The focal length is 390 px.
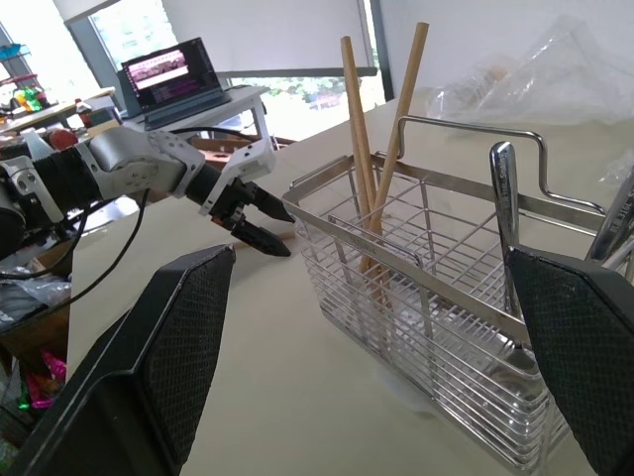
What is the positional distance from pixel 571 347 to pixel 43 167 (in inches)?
16.53

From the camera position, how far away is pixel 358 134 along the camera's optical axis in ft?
1.052

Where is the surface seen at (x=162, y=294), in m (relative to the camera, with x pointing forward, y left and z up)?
(0.069, 0.026, -0.010)

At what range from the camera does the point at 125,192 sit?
40.3cm

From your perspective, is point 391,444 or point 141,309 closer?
point 141,309

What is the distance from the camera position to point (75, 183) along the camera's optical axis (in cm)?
37.2

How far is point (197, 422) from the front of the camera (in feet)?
0.245

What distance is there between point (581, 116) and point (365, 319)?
1.459ft

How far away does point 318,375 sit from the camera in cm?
32.2

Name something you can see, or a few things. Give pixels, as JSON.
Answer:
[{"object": "spoon", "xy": [505, 199]}]

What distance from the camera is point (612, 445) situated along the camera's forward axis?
0.065 metres

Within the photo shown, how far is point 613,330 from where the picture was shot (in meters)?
0.065

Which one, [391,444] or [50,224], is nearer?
[391,444]

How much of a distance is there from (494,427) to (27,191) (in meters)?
0.413

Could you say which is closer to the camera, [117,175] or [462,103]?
[117,175]

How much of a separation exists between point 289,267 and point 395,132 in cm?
21.7

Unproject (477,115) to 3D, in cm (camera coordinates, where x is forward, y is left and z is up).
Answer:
(58.7, -25.1, 18.4)

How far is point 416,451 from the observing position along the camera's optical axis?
25.0 cm
